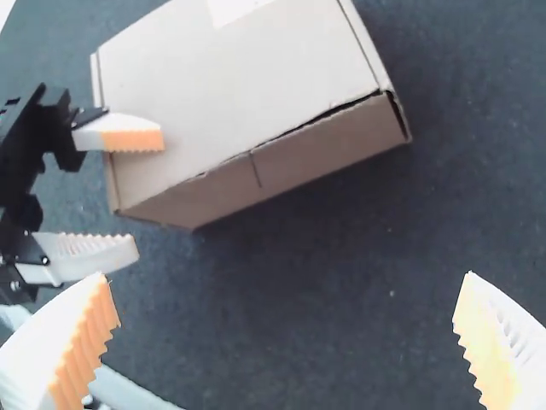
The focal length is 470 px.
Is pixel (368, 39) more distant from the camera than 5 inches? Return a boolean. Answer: True
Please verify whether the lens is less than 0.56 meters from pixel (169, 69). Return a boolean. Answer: True
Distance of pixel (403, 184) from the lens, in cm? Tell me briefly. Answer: Measured from the camera, pixel (403, 184) is 29.5 centimeters away.
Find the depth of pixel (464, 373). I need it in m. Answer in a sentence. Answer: Relative to the camera, pixel (464, 373) sits at a depth of 0.260 meters.
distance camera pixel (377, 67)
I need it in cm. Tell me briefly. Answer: Pixel (377, 67) sits 21.9 centimeters from the camera.
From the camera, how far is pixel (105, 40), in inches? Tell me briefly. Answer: Pixel (105, 40) appears at a camera distance of 16.1 inches.
